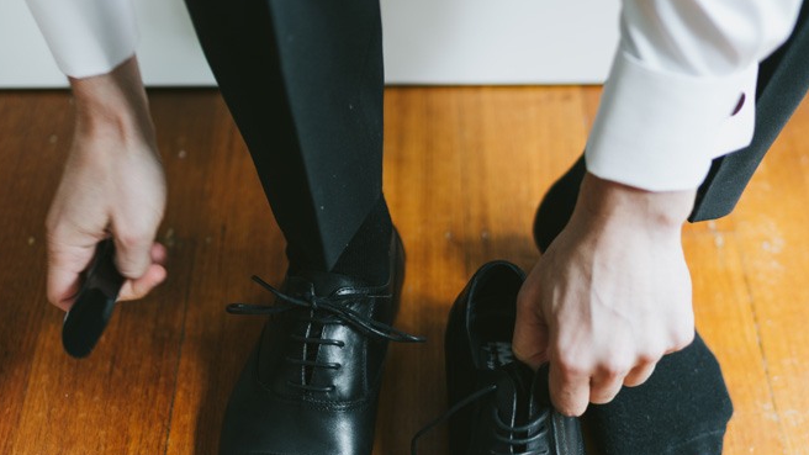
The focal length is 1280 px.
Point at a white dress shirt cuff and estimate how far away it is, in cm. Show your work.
Pixel: (667, 125)
Endpoints: (587, 144), (754, 102)
Apparent span = sqrt((754 - 587)^2 + (144 - 102)^2) = 172 px
Actual span: about 8.8 cm
Depth = focal length * actual span / apparent span = 1280 * 8.8 / 172 = 65.5 cm
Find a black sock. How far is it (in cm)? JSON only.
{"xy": [654, 408], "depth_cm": 87.8}
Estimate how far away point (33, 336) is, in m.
0.93
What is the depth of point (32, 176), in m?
1.02
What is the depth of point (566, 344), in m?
0.71
